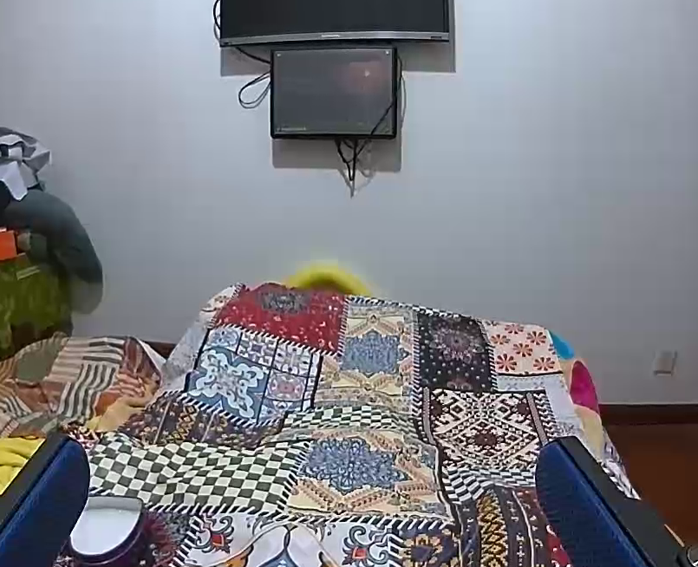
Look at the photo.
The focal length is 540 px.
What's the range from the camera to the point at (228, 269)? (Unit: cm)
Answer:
183.8cm
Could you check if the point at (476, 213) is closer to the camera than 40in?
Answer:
nope
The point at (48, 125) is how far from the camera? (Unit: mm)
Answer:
1776mm
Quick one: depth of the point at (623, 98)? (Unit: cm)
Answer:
152.1cm
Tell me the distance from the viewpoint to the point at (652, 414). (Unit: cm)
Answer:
176.7cm
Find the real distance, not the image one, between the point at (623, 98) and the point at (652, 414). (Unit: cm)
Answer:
115.0cm
